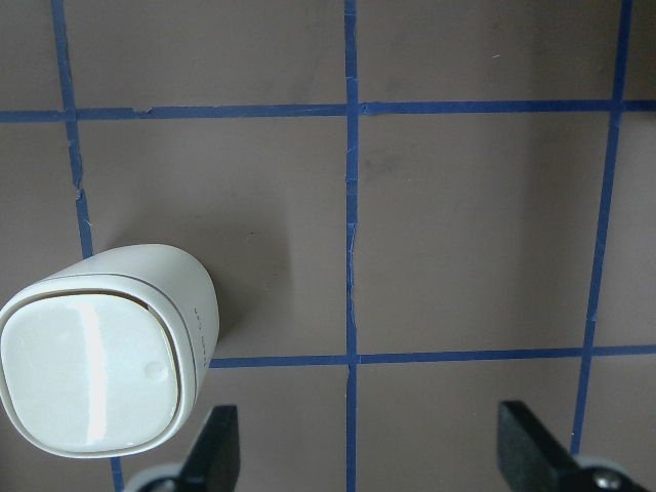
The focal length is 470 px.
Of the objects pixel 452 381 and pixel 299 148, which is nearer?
pixel 299 148

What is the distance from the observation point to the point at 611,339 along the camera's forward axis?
47.4 centimetres

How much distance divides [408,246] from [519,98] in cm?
16.2

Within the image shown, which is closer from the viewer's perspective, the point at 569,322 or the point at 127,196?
the point at 127,196

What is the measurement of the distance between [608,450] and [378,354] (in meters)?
0.277

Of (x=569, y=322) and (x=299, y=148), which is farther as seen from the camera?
(x=569, y=322)

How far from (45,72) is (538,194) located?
44.2 centimetres

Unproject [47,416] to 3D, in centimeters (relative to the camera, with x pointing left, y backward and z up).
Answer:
(19.5, -32.1, -11.9)

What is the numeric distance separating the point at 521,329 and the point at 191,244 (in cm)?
32.9

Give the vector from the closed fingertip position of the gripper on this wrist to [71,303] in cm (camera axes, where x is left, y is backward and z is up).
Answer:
(17.9, -14.2, 2.1)

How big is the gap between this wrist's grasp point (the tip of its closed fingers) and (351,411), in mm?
341

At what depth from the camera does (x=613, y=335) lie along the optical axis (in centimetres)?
47.3

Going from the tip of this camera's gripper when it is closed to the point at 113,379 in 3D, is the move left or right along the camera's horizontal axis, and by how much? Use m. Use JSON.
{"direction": "left", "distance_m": 0.159}

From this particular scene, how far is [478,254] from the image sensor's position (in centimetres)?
44.8

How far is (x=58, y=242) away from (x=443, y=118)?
1.190ft

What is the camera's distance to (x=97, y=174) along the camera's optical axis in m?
0.417

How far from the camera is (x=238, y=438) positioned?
0.480 ft

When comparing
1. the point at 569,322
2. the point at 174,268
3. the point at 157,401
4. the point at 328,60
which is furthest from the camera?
the point at 569,322

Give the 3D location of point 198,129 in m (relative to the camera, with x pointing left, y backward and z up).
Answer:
(0.118, -0.411, 0.098)

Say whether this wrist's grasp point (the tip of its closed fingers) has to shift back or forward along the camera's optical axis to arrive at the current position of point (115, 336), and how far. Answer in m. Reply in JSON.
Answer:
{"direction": "forward", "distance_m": 0.150}

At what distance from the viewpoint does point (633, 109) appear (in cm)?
42.1

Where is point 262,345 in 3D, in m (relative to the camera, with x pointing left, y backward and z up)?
(0.069, -0.461, -0.100)

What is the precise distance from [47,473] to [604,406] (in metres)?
0.582

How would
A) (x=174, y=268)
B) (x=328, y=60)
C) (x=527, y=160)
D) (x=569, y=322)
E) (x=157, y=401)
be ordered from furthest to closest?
(x=569, y=322) > (x=527, y=160) > (x=328, y=60) > (x=174, y=268) > (x=157, y=401)

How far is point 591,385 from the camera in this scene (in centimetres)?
48.5

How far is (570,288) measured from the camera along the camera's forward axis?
459 mm

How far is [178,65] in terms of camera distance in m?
0.398
